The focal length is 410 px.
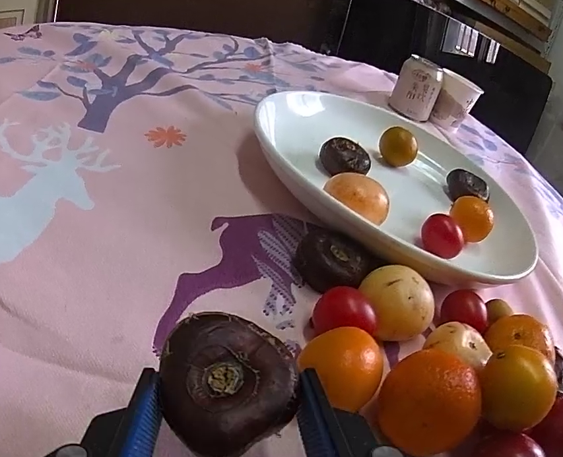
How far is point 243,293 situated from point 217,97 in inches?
10.37

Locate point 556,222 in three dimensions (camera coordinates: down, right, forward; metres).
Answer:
(-0.020, 0.356, 0.437)

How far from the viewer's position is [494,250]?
1.002 feet

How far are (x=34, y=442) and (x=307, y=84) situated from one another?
519 mm

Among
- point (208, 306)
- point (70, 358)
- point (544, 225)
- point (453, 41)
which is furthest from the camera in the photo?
point (453, 41)

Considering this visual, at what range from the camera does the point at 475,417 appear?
13.9 cm

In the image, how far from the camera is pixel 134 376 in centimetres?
14.5

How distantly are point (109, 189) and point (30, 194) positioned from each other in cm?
5.0

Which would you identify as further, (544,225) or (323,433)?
(544,225)

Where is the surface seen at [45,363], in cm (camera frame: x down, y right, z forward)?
(5.1, -9.2, 13.3)

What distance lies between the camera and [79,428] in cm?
11.8

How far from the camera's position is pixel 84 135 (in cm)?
27.6

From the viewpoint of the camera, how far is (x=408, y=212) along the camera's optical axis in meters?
0.31

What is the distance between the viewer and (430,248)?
0.26 meters

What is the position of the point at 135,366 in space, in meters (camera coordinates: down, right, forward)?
(0.055, -0.058, 0.149)

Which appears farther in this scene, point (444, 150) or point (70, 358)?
point (444, 150)

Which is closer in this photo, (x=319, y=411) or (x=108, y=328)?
(x=319, y=411)

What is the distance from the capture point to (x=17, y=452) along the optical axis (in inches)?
3.88

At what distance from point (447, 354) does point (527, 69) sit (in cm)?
164.7

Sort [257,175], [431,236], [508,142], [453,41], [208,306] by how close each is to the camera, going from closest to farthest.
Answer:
[208,306], [431,236], [257,175], [453,41], [508,142]

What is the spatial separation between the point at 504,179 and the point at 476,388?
44.1 centimetres

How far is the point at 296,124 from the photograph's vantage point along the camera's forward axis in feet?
1.13

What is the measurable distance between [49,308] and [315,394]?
12.2 cm
